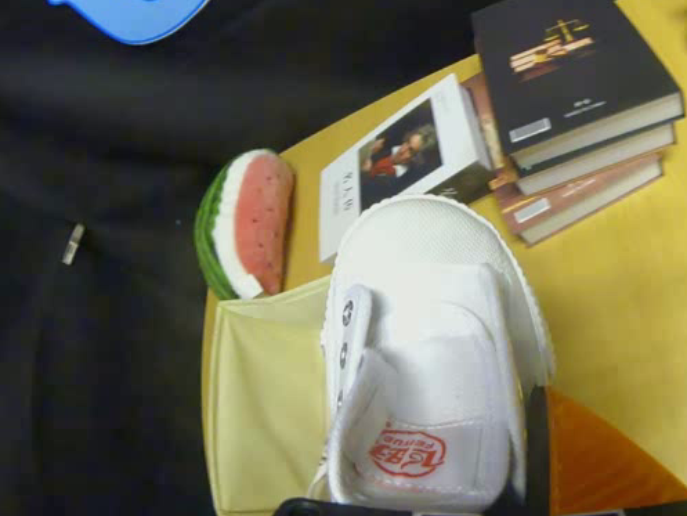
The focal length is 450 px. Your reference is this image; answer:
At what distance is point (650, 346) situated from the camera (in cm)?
32.4

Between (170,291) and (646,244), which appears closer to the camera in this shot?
(646,244)

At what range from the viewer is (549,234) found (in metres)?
0.428

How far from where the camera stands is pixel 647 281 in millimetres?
346

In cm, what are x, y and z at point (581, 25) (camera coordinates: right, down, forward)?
(23.1, -28.5, 37.1)

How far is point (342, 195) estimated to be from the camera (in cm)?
61.6

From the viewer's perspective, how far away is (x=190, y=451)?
3.348 ft

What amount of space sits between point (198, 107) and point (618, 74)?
2.593 ft

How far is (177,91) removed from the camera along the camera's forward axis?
2.720 feet

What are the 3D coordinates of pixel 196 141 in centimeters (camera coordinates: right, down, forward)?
(-33.6, -26.7, 93.1)

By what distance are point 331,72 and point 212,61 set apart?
24.0 cm

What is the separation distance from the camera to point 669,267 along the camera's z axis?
335 mm

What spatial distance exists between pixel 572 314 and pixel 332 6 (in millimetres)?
678

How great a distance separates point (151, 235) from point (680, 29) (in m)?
1.247

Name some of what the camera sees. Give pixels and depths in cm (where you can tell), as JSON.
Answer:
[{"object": "white shoe", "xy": [431, 347]}, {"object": "storage box", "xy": [261, 392], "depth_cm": 47.1}, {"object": "white book", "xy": [396, 162], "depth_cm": 54.4}, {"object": "watermelon-slice toy", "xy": [248, 222], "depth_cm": 66.7}]

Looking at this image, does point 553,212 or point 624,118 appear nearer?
point 624,118

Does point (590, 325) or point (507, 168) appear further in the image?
point (507, 168)

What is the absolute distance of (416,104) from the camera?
1.852ft
